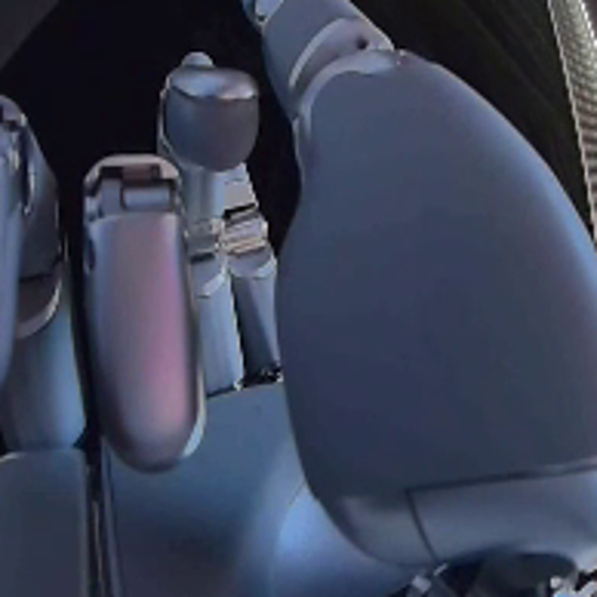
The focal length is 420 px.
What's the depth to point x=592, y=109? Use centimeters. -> 169.7 centimeters or so.
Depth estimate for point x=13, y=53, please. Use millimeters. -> Close to 265 millimeters.
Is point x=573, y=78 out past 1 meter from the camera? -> yes
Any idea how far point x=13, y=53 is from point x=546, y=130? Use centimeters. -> Approximately 193.8 centimeters.
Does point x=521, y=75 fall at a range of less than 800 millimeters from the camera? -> no
